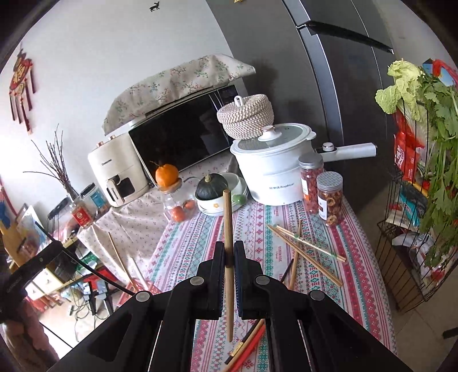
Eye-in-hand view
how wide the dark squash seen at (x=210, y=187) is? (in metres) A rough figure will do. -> 0.10 m
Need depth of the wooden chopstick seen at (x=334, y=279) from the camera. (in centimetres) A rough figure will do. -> 26 cm
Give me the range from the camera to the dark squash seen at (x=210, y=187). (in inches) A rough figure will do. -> 21 in
